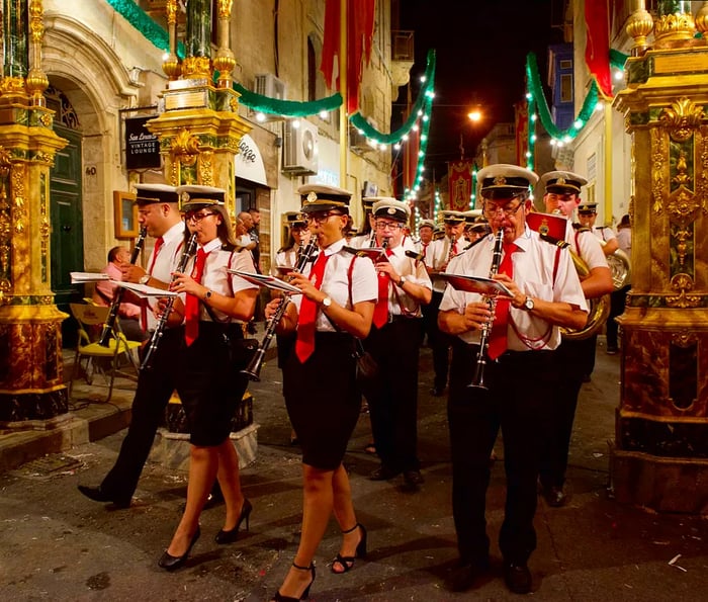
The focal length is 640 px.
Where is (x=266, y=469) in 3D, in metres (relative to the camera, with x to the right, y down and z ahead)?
(-0.77, 1.49, 5.59)

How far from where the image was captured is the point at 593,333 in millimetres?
4812

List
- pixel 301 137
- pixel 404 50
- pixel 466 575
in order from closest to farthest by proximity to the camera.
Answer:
pixel 466 575, pixel 301 137, pixel 404 50

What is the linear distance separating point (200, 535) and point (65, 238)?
6.81 m

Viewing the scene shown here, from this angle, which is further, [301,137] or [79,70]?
[301,137]

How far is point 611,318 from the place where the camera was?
39.6 feet

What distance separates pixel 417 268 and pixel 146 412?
253 cm

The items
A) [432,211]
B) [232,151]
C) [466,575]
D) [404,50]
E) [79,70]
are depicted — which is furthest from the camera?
[432,211]

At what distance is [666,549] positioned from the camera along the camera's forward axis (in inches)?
155

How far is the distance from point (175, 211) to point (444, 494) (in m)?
2.97

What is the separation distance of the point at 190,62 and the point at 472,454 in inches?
170

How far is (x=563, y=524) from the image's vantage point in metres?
4.36

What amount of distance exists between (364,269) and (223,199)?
1.39 m

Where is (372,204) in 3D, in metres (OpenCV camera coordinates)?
(0.18, -0.92, 6.12)

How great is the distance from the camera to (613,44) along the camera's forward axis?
15.0 meters

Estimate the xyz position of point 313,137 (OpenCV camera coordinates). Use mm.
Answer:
(-1097, -4390, 17031)

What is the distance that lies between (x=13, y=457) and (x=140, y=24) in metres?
5.19

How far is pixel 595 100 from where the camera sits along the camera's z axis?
9453 mm

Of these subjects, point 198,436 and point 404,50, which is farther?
point 404,50

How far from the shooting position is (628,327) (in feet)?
15.1

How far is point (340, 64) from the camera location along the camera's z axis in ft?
37.0

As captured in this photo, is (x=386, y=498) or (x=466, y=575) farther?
(x=386, y=498)

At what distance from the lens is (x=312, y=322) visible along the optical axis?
3338 millimetres
